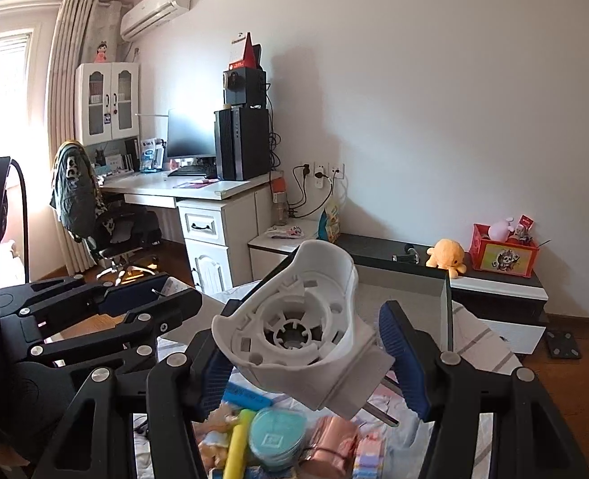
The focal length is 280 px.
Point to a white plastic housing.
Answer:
(294, 333)

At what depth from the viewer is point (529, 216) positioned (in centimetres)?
104.8

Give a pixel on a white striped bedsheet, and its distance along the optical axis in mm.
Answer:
(482, 346), 310 mm

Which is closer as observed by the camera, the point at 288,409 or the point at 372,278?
the point at 288,409

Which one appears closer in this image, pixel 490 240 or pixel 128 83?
pixel 490 240

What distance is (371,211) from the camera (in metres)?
1.445

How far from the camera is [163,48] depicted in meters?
1.683

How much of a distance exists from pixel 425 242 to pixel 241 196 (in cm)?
98.1

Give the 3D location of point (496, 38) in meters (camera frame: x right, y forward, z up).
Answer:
(0.988, 0.813, 1.006)

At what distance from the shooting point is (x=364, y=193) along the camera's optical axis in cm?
142.7

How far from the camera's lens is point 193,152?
64.64 inches

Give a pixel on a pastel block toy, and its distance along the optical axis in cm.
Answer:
(368, 463), 16.2 cm

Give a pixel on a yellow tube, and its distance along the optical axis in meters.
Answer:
(236, 450), 0.189 meters

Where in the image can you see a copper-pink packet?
[332, 445]

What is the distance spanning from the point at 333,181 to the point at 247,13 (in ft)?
4.112

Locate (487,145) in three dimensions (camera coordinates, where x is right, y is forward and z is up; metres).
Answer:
(0.938, 1.052, 0.463)

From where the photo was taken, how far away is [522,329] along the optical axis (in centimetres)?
87.8

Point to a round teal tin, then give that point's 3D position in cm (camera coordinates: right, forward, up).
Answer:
(277, 434), at (-1.8, 20.8, -17.8)

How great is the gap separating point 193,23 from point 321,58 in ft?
3.728

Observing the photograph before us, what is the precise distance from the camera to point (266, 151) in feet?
4.821

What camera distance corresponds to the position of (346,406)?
0.086 meters

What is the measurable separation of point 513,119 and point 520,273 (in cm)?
75.5

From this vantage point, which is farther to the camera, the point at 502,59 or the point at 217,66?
the point at 217,66
